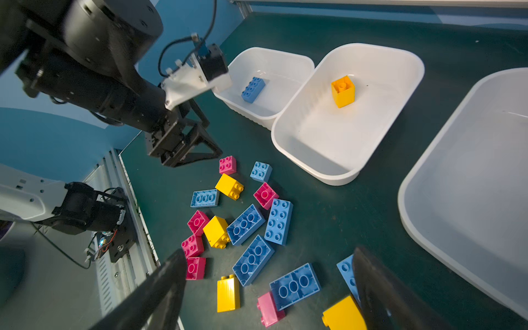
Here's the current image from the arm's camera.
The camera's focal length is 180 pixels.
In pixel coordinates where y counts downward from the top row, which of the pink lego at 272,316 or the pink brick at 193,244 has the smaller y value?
The pink brick.

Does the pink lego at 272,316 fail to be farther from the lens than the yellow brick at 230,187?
Yes.

